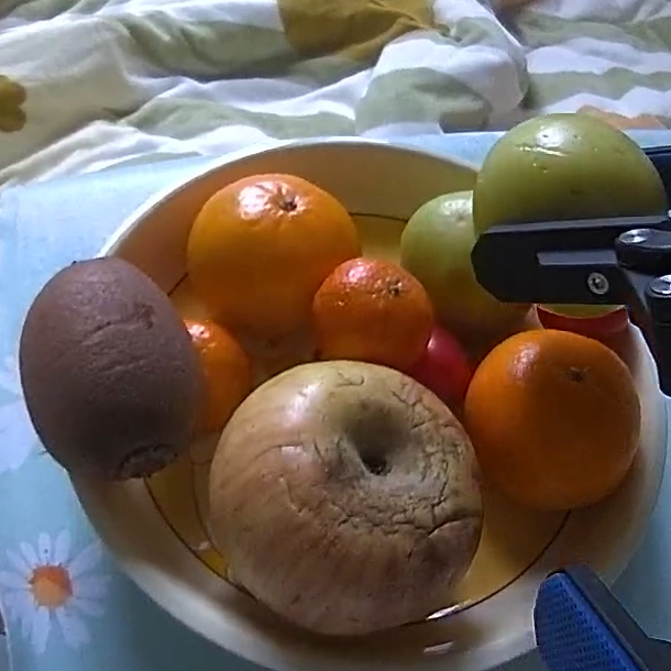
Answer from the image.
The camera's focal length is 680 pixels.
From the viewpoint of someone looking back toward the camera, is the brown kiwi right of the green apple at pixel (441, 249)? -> yes
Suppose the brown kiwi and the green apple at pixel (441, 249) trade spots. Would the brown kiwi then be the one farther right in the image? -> yes
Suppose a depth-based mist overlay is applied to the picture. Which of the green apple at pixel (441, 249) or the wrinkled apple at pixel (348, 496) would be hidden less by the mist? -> the wrinkled apple
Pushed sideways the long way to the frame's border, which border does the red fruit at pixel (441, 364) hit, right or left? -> left
